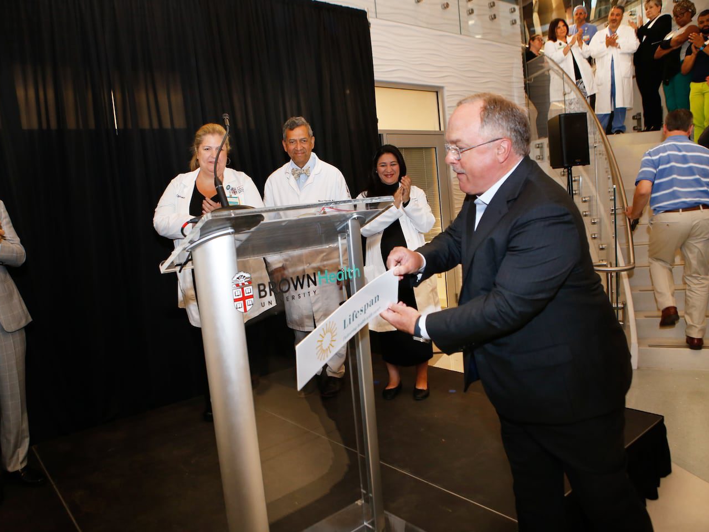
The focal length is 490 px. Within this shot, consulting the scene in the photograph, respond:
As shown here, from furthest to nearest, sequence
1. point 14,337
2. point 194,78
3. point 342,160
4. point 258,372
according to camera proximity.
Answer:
1. point 342,160
2. point 194,78
3. point 14,337
4. point 258,372

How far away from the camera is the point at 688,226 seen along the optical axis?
4.02 m

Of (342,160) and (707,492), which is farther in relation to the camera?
(342,160)

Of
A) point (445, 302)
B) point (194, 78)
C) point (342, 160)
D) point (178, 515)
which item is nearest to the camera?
point (178, 515)

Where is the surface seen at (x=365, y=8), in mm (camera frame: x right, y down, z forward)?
(106, -2553, 4872)

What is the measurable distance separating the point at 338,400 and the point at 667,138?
3.95 m

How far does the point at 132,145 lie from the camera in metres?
3.42

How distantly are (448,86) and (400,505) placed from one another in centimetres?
483

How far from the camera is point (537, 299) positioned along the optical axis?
134 centimetres

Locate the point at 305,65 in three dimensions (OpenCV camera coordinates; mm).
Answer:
(-439, -1791, 4376)

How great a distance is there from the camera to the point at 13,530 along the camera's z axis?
2210mm

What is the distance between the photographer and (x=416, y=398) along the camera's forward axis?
3292 mm

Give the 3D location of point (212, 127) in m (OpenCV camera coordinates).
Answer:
(-0.86, -0.84, 2.95)

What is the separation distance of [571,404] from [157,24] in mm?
3642

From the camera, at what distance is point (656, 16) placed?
6.88 m

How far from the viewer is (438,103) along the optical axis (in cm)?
575

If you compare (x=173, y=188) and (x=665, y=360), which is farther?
(x=665, y=360)

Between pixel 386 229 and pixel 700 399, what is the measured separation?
2504 millimetres

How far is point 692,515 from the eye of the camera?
7.39 ft

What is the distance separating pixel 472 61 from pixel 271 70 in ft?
9.65

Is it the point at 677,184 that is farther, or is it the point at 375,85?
the point at 375,85

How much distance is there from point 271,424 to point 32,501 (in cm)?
191

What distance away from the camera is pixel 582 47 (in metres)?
7.35
